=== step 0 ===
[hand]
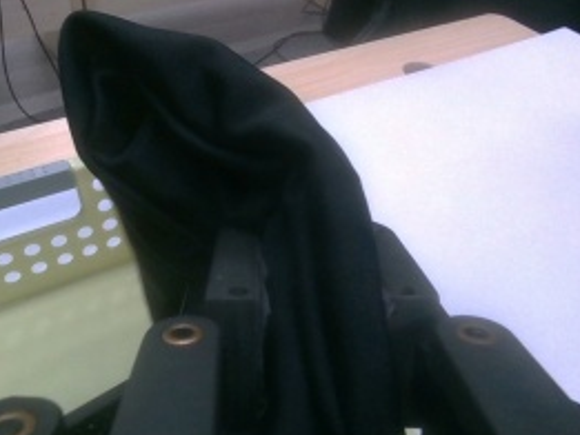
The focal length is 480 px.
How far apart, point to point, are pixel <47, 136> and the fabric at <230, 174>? 368 mm.
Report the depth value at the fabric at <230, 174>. 101 mm.
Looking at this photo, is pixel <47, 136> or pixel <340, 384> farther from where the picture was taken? Pixel <47, 136>.
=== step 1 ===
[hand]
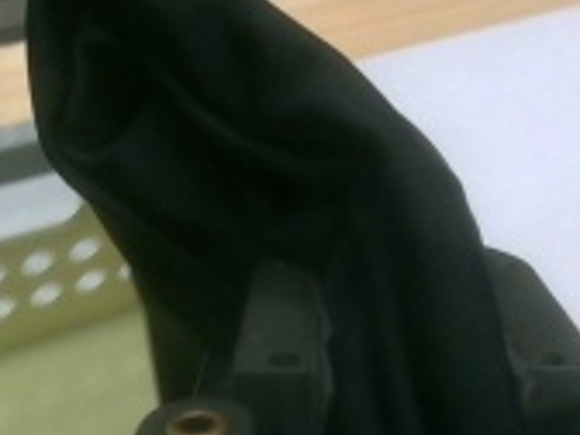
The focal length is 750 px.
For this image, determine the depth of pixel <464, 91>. 384 mm.
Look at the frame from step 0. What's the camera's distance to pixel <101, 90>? 102 mm.
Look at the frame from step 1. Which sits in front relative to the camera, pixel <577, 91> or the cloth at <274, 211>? The cloth at <274, 211>.
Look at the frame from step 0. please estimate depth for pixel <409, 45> 620 mm.
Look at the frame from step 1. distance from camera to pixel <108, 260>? 246 mm.
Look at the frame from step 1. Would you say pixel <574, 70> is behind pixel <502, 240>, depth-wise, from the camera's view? Yes.
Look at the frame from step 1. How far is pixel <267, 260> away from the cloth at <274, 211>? 7 mm.
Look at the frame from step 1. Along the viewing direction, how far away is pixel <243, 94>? 105 mm.
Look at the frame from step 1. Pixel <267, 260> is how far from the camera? 107 mm.
